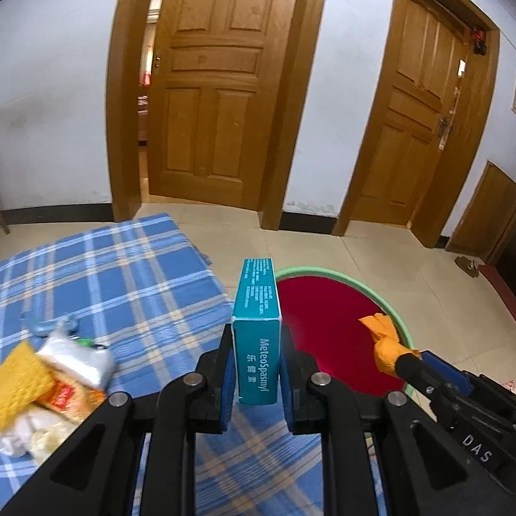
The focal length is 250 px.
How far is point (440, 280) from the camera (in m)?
1.377
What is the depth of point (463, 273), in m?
1.523
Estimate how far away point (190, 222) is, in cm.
140.1
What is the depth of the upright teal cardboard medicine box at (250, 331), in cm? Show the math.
Physical span ≈ 1.9 cm
Endpoints: (233, 331), (280, 331)
Apparent span = 280 - 233 = 47 px
Distance = focal length × physical span / apparent span = 250 × 1.9 / 47 = 10.1 cm
